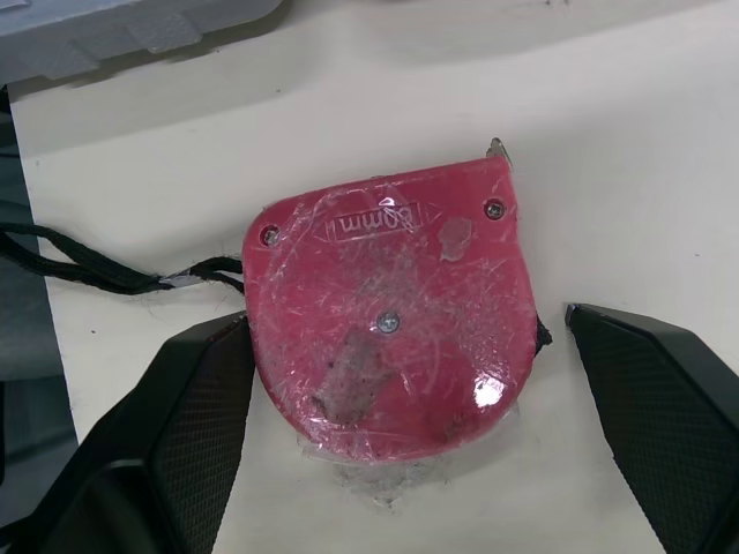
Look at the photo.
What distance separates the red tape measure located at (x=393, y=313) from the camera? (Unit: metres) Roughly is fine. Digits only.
0.09
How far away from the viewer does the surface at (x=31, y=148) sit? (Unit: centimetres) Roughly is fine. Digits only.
11
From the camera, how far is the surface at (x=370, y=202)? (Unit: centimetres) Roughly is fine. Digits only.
9
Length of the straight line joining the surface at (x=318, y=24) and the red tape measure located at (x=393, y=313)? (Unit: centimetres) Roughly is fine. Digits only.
8
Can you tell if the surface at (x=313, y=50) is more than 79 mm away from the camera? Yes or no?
Yes.
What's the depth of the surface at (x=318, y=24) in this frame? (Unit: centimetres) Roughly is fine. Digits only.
11
